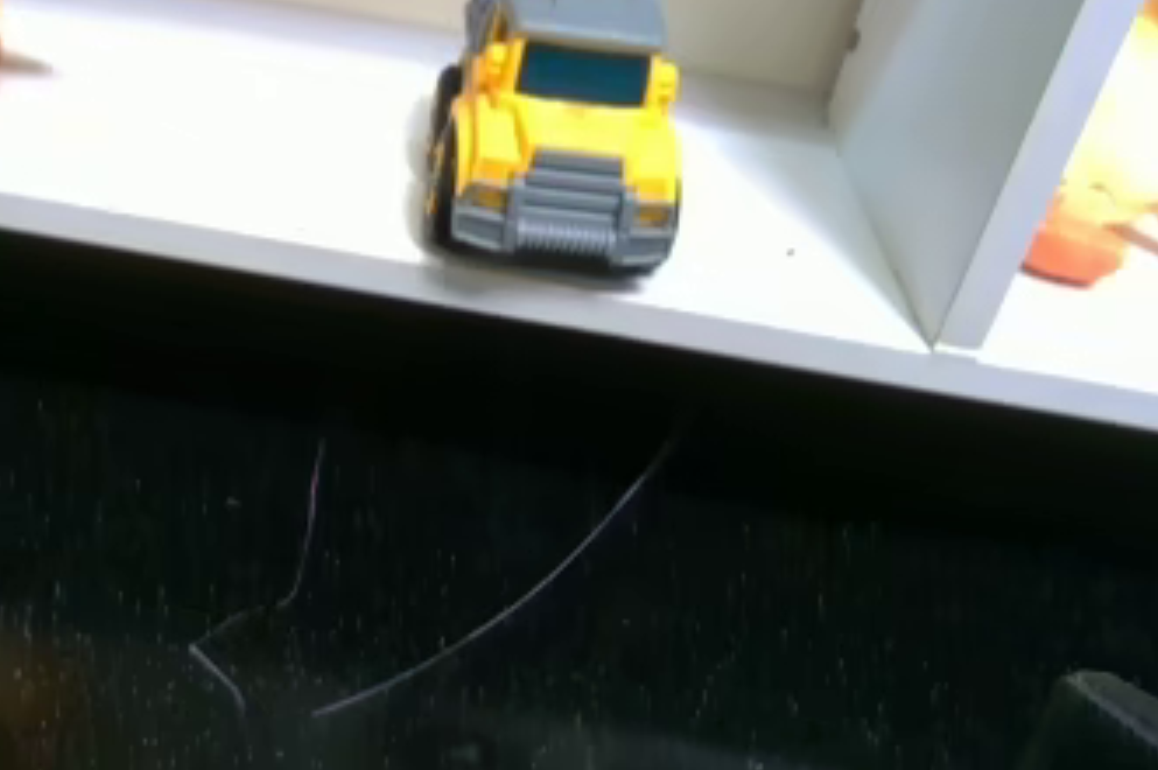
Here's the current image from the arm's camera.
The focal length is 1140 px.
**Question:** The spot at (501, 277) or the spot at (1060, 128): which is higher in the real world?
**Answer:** The spot at (1060, 128) is higher.

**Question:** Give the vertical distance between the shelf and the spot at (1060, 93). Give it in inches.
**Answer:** Its height is 2.7 inches.

